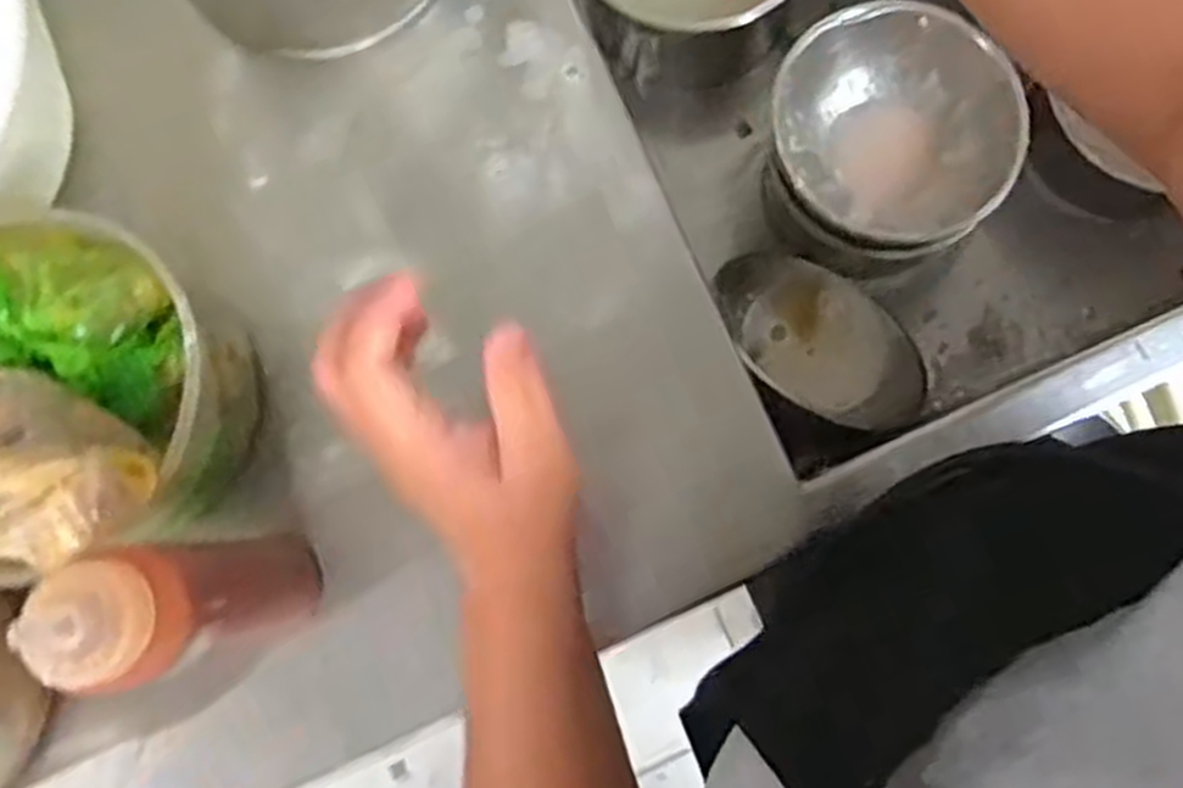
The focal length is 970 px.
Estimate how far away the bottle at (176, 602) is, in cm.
38.1
